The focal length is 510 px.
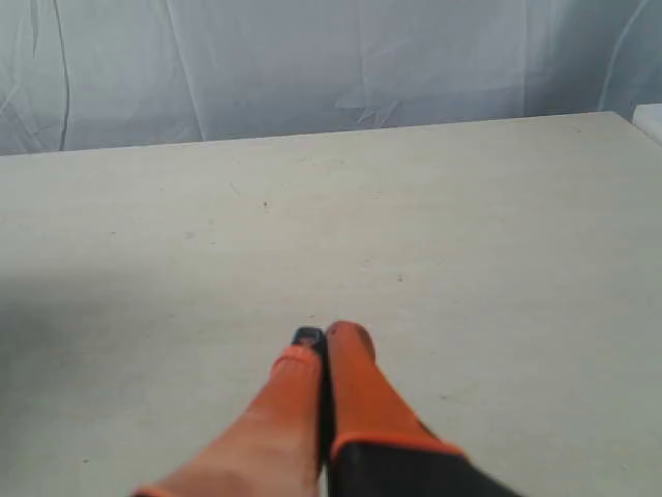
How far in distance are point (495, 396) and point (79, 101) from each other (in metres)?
0.699

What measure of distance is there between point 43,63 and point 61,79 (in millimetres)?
28

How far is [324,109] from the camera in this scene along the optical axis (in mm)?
748

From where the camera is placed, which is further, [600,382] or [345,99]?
[345,99]

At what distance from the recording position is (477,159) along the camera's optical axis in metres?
0.580

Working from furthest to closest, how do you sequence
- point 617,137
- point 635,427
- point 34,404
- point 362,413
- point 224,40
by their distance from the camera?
1. point 224,40
2. point 617,137
3. point 34,404
4. point 635,427
5. point 362,413

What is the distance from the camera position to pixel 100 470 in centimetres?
29.8

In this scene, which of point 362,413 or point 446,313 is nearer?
point 362,413

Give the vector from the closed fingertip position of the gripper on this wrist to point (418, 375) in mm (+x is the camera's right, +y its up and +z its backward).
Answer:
(59, -65, -217)

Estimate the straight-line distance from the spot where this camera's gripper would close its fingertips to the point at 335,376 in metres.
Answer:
0.029

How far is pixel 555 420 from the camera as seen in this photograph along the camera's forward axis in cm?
30.2

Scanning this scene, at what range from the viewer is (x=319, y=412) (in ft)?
0.276

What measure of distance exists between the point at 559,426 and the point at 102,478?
0.868ft

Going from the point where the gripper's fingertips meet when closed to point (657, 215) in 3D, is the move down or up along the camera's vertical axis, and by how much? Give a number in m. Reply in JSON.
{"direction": "up", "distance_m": 0.042}

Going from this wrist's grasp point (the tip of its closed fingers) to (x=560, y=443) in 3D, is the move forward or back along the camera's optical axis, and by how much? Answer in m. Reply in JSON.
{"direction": "forward", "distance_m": 0.170}

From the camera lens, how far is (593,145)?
58.8cm

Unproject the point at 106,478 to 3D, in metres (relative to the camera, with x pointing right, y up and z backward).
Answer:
(-0.127, -0.143, -0.294)

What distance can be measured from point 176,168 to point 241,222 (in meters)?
0.165

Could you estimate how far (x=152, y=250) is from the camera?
480 millimetres

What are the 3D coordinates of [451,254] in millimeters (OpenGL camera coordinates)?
(105, -23, -441)

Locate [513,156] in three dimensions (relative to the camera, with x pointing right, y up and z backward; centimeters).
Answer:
(20.8, 8.0, -57.8)

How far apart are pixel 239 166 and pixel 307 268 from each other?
0.226 meters

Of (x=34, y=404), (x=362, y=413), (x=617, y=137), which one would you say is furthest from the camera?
(x=617, y=137)

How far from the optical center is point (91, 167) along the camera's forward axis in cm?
64.4

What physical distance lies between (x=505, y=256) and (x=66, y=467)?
1.147 ft

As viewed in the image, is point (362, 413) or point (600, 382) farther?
point (600, 382)

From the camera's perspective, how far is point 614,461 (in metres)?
0.279
